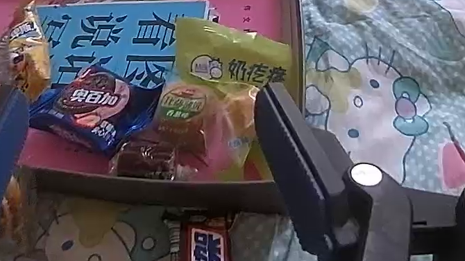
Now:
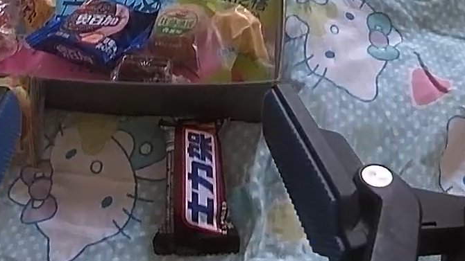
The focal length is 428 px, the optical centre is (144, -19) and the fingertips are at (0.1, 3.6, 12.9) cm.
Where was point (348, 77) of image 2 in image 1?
[373, 159]
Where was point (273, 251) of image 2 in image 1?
out of view
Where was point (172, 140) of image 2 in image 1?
[177, 241]
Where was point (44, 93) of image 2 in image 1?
[34, 182]
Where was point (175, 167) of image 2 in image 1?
out of view
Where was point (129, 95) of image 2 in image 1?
[129, 189]
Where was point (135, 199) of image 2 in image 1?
out of view
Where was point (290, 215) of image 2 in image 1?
out of view
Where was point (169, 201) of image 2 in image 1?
out of view
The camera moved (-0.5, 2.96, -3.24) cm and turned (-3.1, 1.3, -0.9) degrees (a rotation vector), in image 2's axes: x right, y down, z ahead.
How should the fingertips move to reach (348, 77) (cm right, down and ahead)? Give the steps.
In image 1: (373, 159)
Lens distortion: too large to triangulate
Depth by eye ~ 22.9 cm
Right of the camera ~ 12.1 cm
Down from the camera ~ 5.7 cm
From the fingertips = (right, down, depth) - fingertips = (12.1, 5.7, 22.9) - (0.1, 3.6, 12.9) = (12.0, 2.1, 10.0) cm
Between the fingers? no
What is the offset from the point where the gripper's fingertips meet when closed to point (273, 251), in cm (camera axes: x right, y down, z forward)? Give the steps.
In image 1: out of view, so can't triangulate
Depth by eye ~ 15.7 cm
Right of the camera ~ 5.8 cm
Down from the camera ~ 12.1 cm
From the fingertips = (right, down, depth) - fingertips = (5.8, 12.1, 15.7) - (0.1, 3.6, 12.9) = (5.7, 8.5, 2.8) cm
Between the fingers? no
